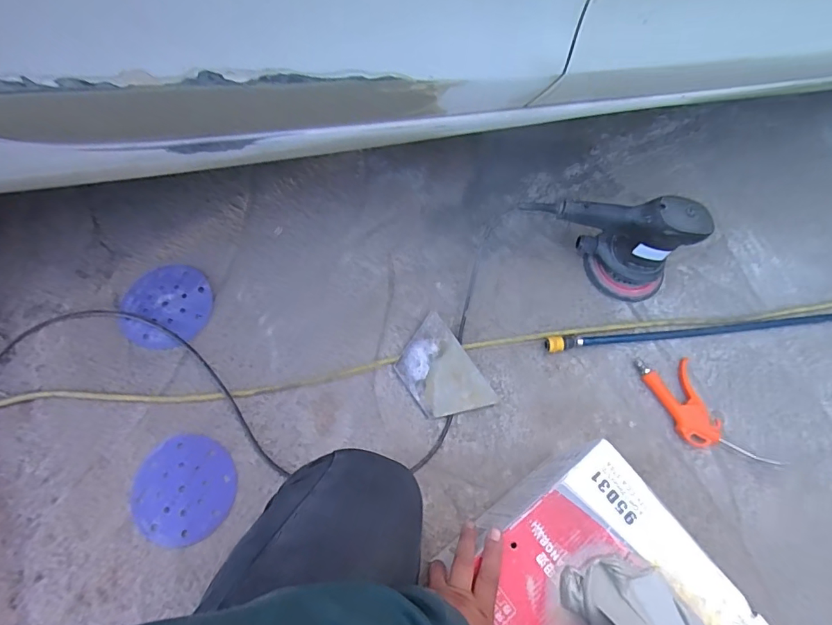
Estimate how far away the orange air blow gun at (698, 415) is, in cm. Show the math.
Edges: (634, 360), (783, 464)
True size: about 29.1 cm
Size in the image = sqrt((783 - 634)^2 + (464 - 360)^2) = 182 px
Focal length: about 460 px
Depth = focal length * true size / size in the image = 460 * 29.1 / 182 = 73.5 cm
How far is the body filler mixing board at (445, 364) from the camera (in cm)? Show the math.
Edges: (429, 312), (494, 405)
True size: about 18.0 cm
Size in the image = sqrt((494 - 429)^2 + (405 - 312)^2) = 113 px
Depth = focal length * true size / size in the image = 460 * 18.0 / 113 = 73.3 cm
